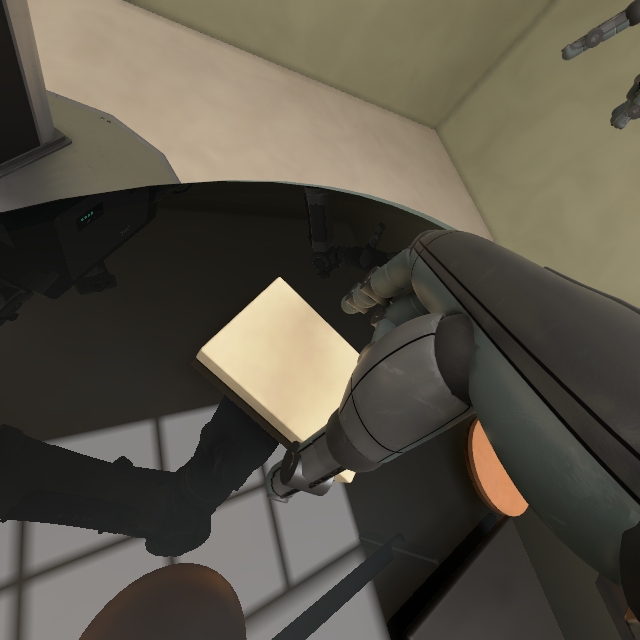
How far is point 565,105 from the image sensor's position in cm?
201.4

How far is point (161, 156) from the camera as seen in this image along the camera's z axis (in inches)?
32.61

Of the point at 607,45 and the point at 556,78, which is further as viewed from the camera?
the point at 556,78

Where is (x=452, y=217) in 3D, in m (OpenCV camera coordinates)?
(0.997, -0.771, 2.244)

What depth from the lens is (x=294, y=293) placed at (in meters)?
0.248

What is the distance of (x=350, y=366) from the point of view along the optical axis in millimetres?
249

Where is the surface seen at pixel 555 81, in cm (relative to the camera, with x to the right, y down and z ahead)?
(161.0, -163.1, 203.9)

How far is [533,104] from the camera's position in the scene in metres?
2.152

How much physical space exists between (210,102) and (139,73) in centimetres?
28.2

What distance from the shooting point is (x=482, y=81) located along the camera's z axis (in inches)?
94.27

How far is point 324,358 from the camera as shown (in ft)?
0.782

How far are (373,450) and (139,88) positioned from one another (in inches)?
65.08

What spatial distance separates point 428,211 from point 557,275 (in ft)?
7.358

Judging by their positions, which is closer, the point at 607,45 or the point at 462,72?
the point at 607,45

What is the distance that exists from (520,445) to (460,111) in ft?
10.831

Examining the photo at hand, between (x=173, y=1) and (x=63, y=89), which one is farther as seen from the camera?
(x=173, y=1)

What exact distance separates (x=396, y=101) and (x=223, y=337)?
2.815 m

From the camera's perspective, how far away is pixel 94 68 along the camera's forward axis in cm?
113.2

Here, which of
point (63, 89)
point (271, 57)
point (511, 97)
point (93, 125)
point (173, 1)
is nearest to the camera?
point (93, 125)

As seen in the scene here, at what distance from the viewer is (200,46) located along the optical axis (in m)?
1.499

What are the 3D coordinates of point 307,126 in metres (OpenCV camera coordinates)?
(-0.072, -1.113, 1.716)

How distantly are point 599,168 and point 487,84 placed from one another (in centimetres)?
110.5

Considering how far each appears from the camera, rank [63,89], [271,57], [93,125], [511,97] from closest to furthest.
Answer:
1. [93,125]
2. [63,89]
3. [271,57]
4. [511,97]
